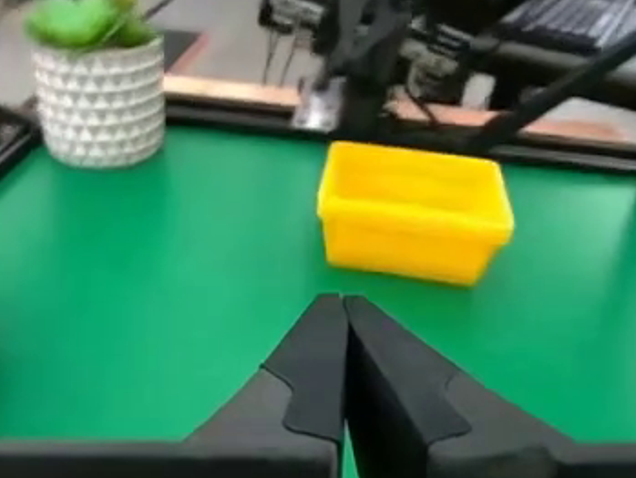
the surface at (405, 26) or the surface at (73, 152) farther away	The surface at (73, 152)
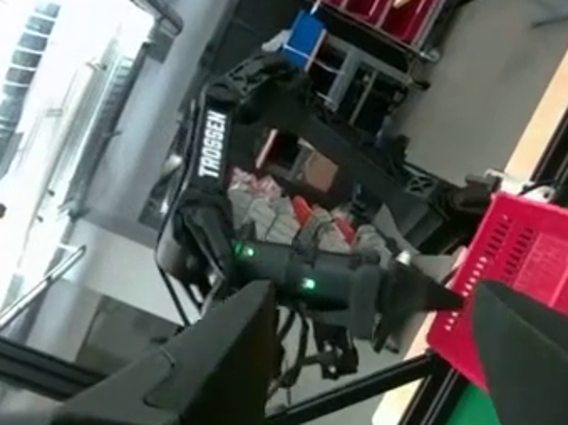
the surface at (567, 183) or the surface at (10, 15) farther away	The surface at (10, 15)
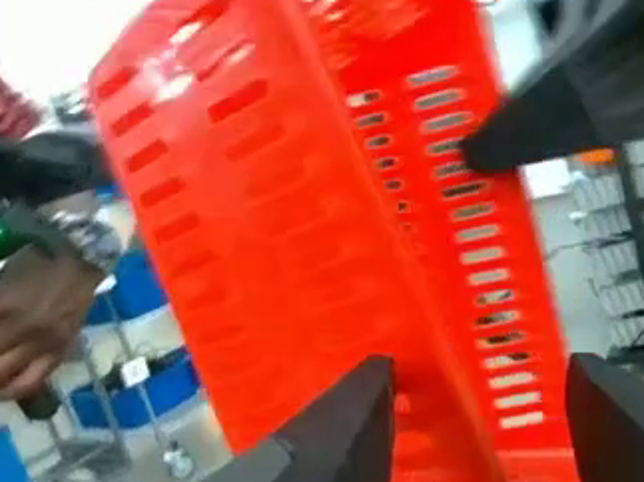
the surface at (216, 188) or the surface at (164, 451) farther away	The surface at (164, 451)
